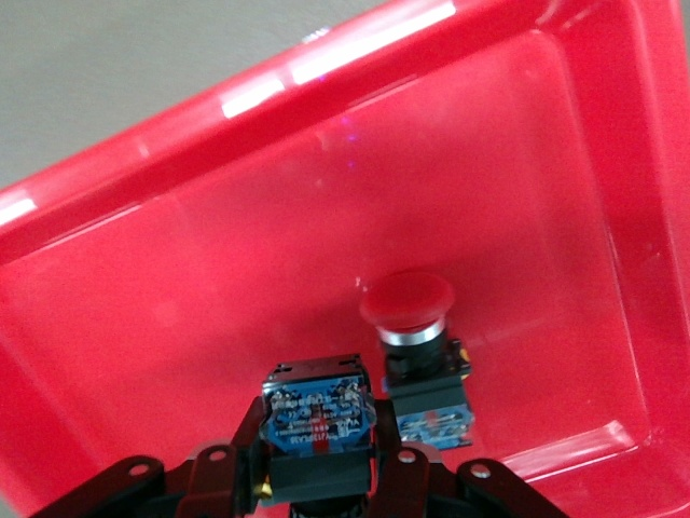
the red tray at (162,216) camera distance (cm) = 19
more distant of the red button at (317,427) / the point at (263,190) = point at (263,190)
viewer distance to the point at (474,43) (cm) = 16
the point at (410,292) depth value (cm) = 18
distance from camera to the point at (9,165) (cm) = 18
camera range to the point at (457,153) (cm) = 17
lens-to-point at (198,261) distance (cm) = 19
